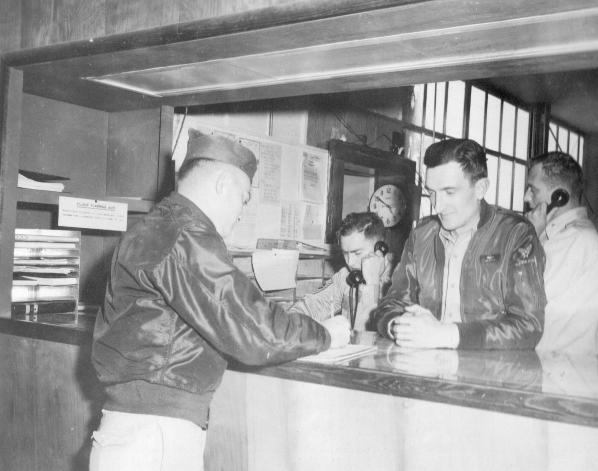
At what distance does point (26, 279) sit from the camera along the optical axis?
2.40 m

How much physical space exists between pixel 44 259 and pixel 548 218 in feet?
8.32

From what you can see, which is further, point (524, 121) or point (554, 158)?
point (524, 121)

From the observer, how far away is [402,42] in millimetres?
1692

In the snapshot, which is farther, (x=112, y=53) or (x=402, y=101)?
(x=402, y=101)

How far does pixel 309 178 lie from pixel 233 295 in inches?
136

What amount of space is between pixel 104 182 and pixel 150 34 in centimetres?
133

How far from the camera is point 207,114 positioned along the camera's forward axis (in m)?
3.74

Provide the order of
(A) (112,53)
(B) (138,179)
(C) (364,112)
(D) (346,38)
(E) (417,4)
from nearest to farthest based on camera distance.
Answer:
(E) (417,4) → (D) (346,38) → (A) (112,53) → (B) (138,179) → (C) (364,112)

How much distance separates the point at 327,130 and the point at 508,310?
3447mm

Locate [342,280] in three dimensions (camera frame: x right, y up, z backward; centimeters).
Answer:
(29, -30, -371)

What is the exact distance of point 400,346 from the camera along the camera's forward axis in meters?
2.04

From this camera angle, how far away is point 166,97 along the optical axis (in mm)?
2604

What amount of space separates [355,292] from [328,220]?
5.06 ft

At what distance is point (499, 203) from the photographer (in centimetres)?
847

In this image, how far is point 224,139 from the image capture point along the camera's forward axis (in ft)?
5.61

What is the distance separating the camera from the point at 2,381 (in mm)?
2410

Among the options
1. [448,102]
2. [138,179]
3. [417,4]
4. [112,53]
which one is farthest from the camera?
[448,102]

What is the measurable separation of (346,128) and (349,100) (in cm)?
34

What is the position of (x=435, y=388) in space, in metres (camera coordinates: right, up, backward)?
(0.35, -0.39, -1.40)

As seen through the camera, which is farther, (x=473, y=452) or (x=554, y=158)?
(x=554, y=158)

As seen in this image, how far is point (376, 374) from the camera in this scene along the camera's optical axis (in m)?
1.49

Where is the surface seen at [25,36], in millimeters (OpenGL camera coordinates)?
(-1103, 799, -2227)
